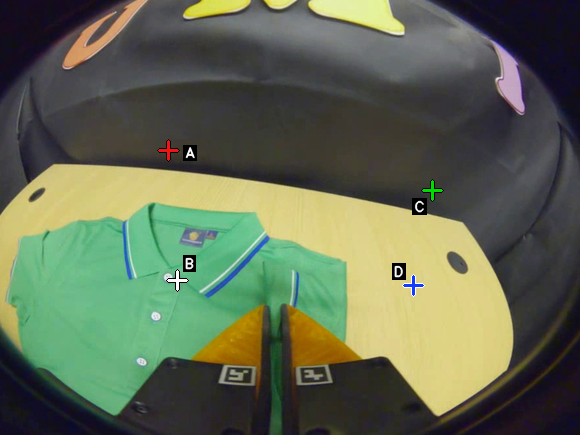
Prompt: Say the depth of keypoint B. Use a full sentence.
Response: The estimated depth of keypoint B from the camera is 16.5 cm.

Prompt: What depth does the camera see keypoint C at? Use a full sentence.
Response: From the viewpoint of this photo, keypoint C is 36.4 cm away.

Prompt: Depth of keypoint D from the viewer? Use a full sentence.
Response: Looking through the camera, keypoint D is about 22.2 cm away.

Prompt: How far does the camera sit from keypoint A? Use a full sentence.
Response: Looking through the camera, keypoint A is about 30.7 cm away.

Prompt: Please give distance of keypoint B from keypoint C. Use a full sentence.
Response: The segment joining keypoint B and keypoint C has a length of 46.8 cm.

